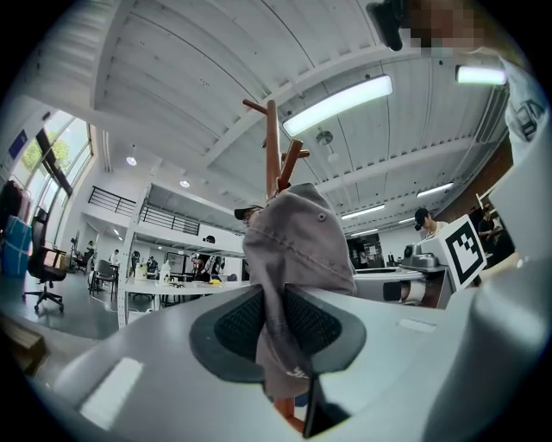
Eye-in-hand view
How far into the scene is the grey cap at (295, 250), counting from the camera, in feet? 0.4 ft
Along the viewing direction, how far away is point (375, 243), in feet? 14.4 ft
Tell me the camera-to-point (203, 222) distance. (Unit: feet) 5.6 ft
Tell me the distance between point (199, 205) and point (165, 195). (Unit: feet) 1.2 ft
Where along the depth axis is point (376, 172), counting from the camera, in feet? 6.7 ft
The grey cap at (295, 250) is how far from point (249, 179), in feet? 8.5 ft
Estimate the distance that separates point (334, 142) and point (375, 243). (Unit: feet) 15.0 ft
